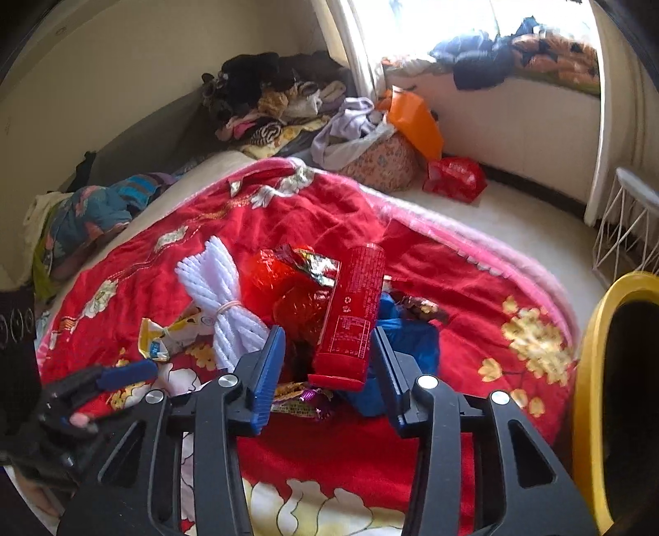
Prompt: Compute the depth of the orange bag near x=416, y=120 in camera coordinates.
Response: 110.6 cm

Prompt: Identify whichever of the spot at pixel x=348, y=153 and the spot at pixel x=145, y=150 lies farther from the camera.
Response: the spot at pixel x=145, y=150

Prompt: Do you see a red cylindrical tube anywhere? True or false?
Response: true

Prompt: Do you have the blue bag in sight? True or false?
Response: true

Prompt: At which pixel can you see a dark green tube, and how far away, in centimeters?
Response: This image doesn't seem to have a dark green tube in it.

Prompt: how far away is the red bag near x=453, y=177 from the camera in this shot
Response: 113.9 cm

